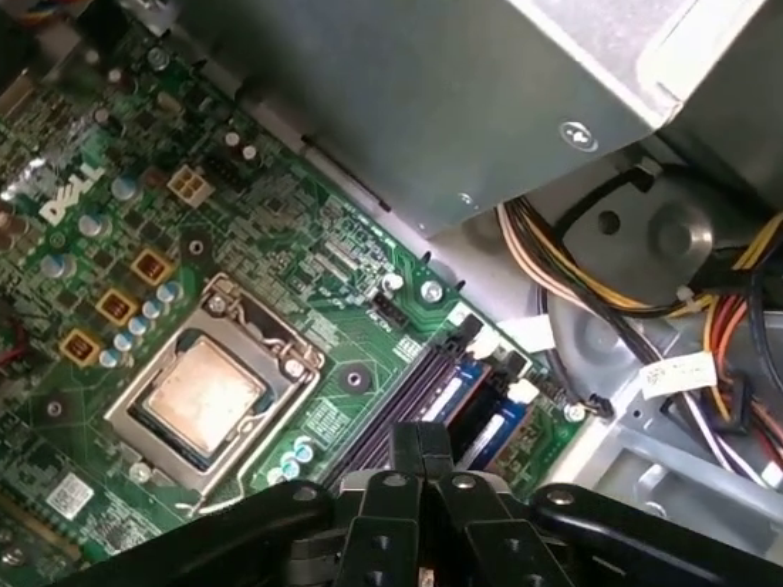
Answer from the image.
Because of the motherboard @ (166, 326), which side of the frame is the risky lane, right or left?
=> left
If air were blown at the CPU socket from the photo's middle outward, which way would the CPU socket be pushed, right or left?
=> left
